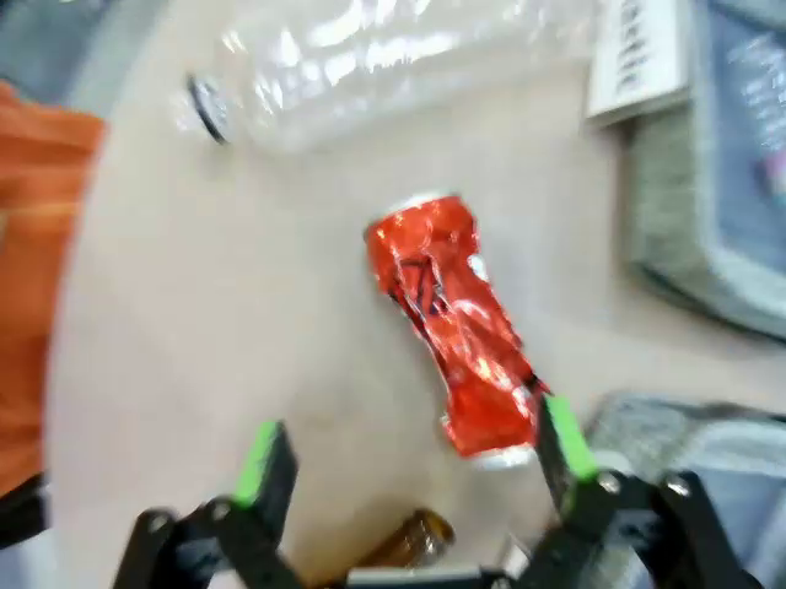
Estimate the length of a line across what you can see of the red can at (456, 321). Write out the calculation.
Actual size ≈ 12.0 cm
Opposite edges: (406, 206), (514, 456)
Apparent size = √((514 - 406)² + (456 - 206)²) = 272 px
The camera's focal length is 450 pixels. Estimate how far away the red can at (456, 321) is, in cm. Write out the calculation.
Depth = focal length × actual size / apparent size = 450 × 12.0 / 272 = 19.9 cm
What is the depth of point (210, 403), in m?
0.237
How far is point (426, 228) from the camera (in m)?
0.189
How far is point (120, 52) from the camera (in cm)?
116.4
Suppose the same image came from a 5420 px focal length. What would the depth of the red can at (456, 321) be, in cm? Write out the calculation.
Depth = focal length × actual size / apparent size = 5420 × 12.0 / 272 = 239.1 cm
